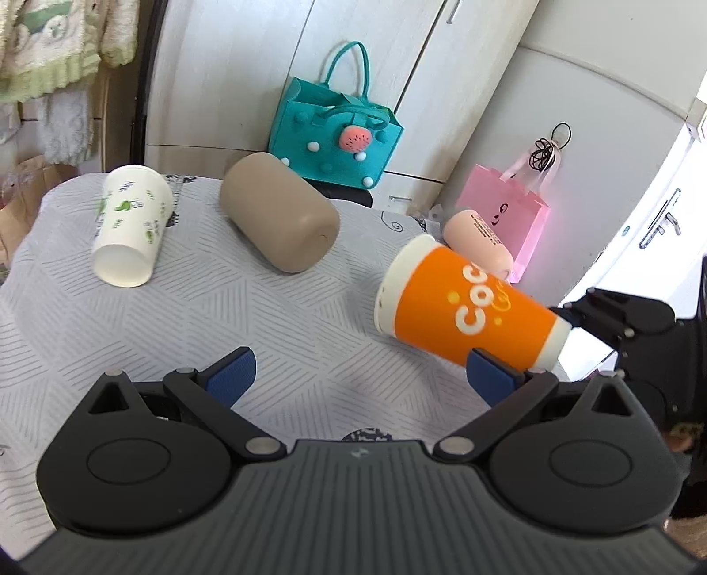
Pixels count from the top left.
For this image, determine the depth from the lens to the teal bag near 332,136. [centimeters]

The depth is 70.4 centimeters.

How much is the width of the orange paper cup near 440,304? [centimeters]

Probably around 6.8 centimeters.

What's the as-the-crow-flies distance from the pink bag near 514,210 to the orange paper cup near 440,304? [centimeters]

That's roughly 78.6 centimeters.

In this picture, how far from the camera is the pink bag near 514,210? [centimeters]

86.6 centimeters, roughly.

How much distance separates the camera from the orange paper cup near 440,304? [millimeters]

218 millimeters, roughly.

